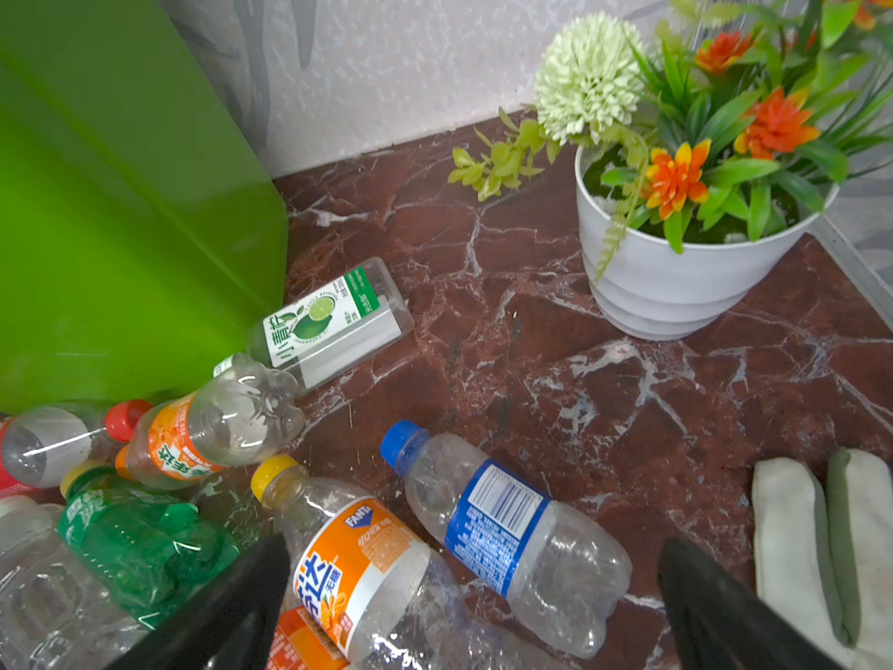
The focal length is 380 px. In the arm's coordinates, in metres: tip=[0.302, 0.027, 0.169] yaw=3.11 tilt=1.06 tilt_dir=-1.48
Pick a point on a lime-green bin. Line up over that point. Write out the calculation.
Lime-green bin: pixel (119, 224)
Where the gripper would land: (513, 575)
Offset right in the image ≈ -0.210 m
Offset up in the image ≈ 0.168 m
Image right, in the arm's axes = (cos(yaw), sin(yaw)) = (cos(3.11), sin(3.11)) = (-1.000, 0.032)
Image up, in the arm's axes = (-sin(yaw), cos(yaw)) = (-0.032, -1.000)
Move = offset right * image right + offset up * image up = -0.210 * (-1.000, 0.032) + 0.168 * (-0.032, -1.000) = (0.205, -0.175) m
Target = tip + move = (0.302, 0.027) + (0.205, -0.175) = (0.507, -0.148) m
Length of the move = sqrt(0.205^2 + (-0.175)^2) = 0.270 m
Lined up before the move (within 0.02 m)? 0.270 >= 0.02, so no
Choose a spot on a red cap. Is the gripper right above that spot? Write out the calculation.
Red cap: pixel (123, 417)
Where the gripper would land: (513, 575)
Offset right in the image ≈ -0.296 m
Offset up in the image ≈ 0.105 m
Image right, in the arm's axes = (cos(yaw), sin(yaw)) = (cos(3.11), sin(3.11)) = (-1.000, 0.032)
Image up, in the arm's axes = (-sin(yaw), cos(yaw)) = (-0.032, -1.000)
Move = offset right * image right + offset up * image up = -0.296 * (-1.000, 0.032) + 0.105 * (-0.032, -1.000) = (0.293, -0.114) m
Target = tip + move = (0.302, 0.027) + (0.293, -0.114) = (0.595, -0.087) m
Length of the move = sqrt(0.293^2 + (-0.114)^2) = 0.314 m
Lined up (within 0.02 m)? 0.314 >= 0.02, so no
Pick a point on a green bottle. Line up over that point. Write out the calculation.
Green bottle: pixel (142, 538)
Where the gripper would land: (513, 575)
Offset right in the image ≈ -0.216 m
Offset up in the image ≈ 0.021 m
Image right, in the arm's axes = (cos(yaw), sin(yaw)) = (cos(3.11), sin(3.11)) = (-1.000, 0.032)
Image up, in the arm's axes = (-sin(yaw), cos(yaw)) = (-0.032, -1.000)
Move = offset right * image right + offset up * image up = -0.216 * (-1.000, 0.032) + 0.021 * (-0.032, -1.000) = (0.215, -0.028) m
Target = tip + move = (0.302, 0.027) + (0.215, -0.028) = (0.517, -0.001) m
Length of the move = sqrt(0.215^2 + (-0.028)^2) = 0.217 m
Lined up before the move (within 0.02 m)? 0.217 >= 0.02, so no
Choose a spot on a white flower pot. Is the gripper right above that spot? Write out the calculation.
White flower pot: pixel (662, 291)
Where the gripper would land: (513, 575)
Offset right in the image ≈ 0.097 m
Offset up in the image ≈ 0.128 m
Image right, in the arm's axes = (cos(yaw), sin(yaw)) = (cos(3.11), sin(3.11)) = (-1.000, 0.032)
Image up, in the arm's axes = (-sin(yaw), cos(yaw)) = (-0.032, -1.000)
Move = offset right * image right + offset up * image up = 0.097 * (-1.000, 0.032) + 0.128 * (-0.032, -1.000) = (-0.101, -0.125) m
Target = tip + move = (0.302, 0.027) + (-0.101, -0.125) = (0.201, -0.098) m
Length of the move = sqrt((-0.101)^2 + (-0.125)^2) = 0.161 m
Lined up (within 0.02 m)? 0.161 >= 0.02, so no
